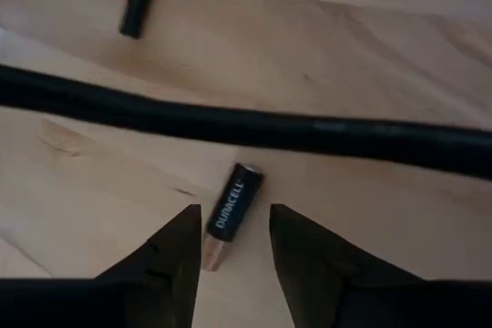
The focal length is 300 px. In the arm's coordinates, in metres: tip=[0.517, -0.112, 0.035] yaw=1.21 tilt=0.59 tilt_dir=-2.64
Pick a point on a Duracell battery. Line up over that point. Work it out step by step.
Duracell battery: at (241, 188)
Where the gripper would land: (247, 213)
Offset right in the picture ≈ -0.001 m
Offset up in the picture ≈ 0.011 m
Picture right, in the arm's axes = (cos(yaw), sin(yaw)) = (cos(1.21), sin(1.21)) = (0.353, 0.936)
Picture up, in the arm's axes = (-sin(yaw), cos(yaw)) = (-0.936, 0.353)
Move = offset right × picture right + offset up × picture up = -0.001 × (0.353, 0.936) + 0.011 × (-0.936, 0.353) = (-0.011, 0.003) m
Target = tip + move = (0.517, -0.112) + (-0.011, 0.003) = (0.506, -0.109) m
Distance to move = √((-0.011)² + 0.003²) = 0.011 m
Lined up before moving (within 0.02 m)? 0.011 < 0.02, so yes
